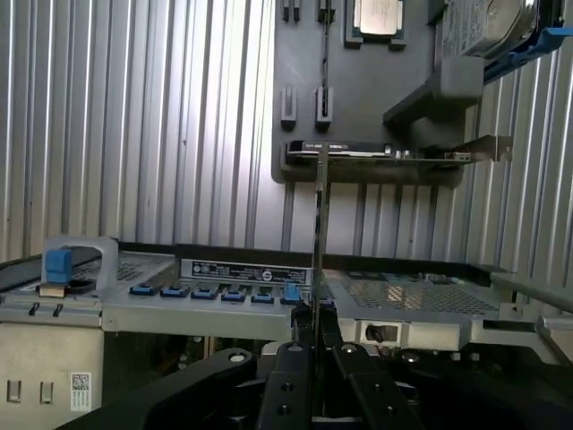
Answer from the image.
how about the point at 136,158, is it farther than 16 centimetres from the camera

Yes

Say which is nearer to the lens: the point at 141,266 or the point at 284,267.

The point at 141,266

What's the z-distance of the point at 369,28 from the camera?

35.4 centimetres

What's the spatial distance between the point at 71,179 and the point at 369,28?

34.6 centimetres

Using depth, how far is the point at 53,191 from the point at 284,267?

25.6 centimetres

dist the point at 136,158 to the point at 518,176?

41.7 centimetres

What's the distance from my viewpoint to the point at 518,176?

38.8 centimetres

